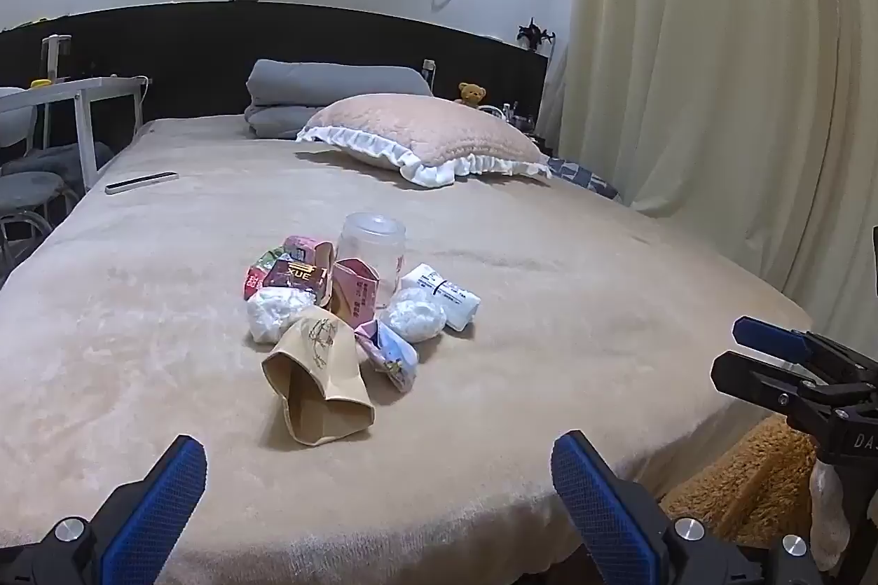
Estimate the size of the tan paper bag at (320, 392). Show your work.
True span ≈ 8.0 cm
Endpoints: (298, 318), (334, 439)
Span in the image = √((334 - 298)² + (439 - 318)²) = 126 px
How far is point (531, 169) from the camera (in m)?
1.19
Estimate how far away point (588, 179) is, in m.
1.70
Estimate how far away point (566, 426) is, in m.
0.32
